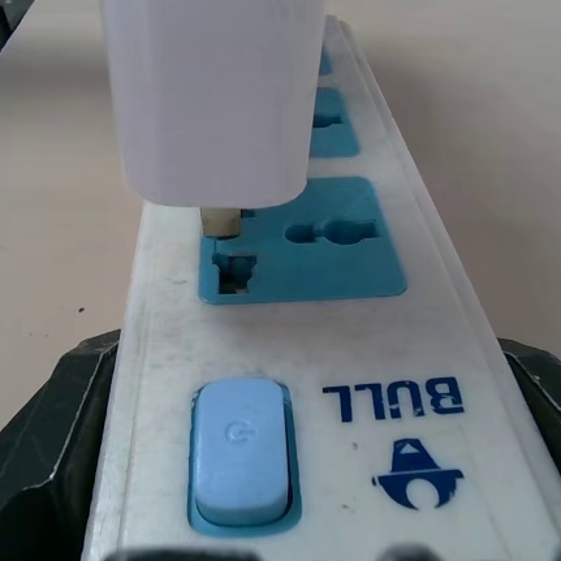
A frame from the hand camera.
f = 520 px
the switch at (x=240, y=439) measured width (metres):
0.01
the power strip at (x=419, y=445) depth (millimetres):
64
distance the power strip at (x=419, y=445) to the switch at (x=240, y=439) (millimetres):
22
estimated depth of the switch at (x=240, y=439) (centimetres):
6
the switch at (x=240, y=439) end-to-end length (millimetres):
18
